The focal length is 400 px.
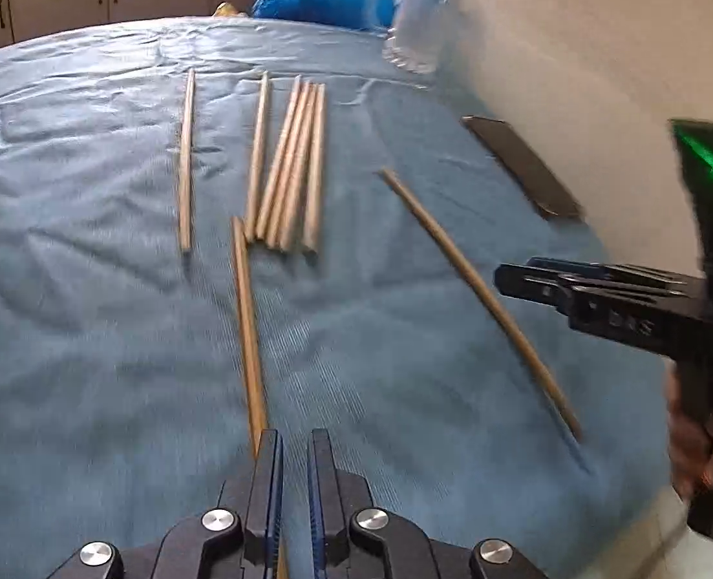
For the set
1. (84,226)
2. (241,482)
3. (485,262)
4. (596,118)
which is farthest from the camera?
(596,118)

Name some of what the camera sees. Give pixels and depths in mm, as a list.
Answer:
- blue cloth [41,307]: 153 mm
- loose chopstick [251,346]: 179 mm

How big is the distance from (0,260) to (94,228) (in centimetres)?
6.2

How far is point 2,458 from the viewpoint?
10.6 centimetres

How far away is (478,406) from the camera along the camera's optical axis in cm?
20.5

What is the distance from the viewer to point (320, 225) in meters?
0.247

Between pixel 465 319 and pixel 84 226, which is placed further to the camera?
pixel 465 319

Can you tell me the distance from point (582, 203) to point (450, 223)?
14.03 inches

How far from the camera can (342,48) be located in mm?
482

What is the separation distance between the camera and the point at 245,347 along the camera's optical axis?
0.588 ft

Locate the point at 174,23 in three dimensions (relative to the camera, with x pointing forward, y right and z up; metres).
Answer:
(0.416, -0.227, 0.379)

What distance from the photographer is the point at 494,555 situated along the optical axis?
0.202ft

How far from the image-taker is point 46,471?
11.3cm

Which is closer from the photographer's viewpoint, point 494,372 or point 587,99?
point 494,372

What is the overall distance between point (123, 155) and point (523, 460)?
0.323 metres

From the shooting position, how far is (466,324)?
0.782ft

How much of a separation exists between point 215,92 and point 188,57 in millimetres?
100

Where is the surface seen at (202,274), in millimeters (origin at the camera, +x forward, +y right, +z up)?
(198, -81, 9)
